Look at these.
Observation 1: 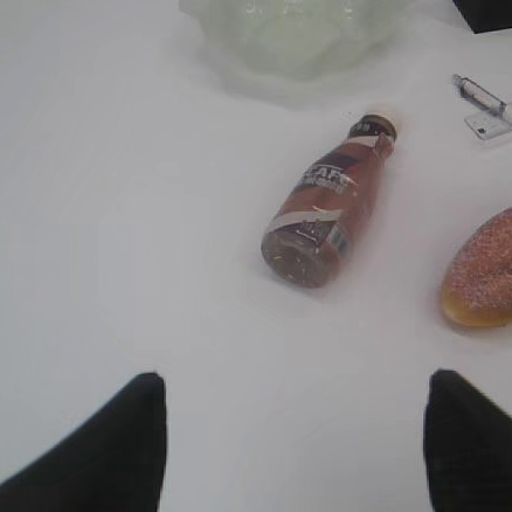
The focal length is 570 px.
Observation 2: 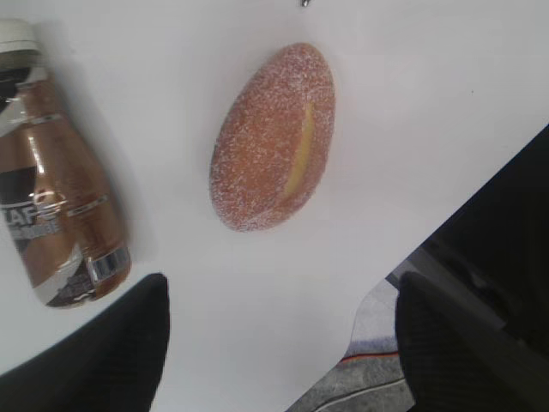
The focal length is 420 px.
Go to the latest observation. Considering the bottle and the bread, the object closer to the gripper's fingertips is the bread.
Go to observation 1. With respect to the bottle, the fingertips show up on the left side of the frame.
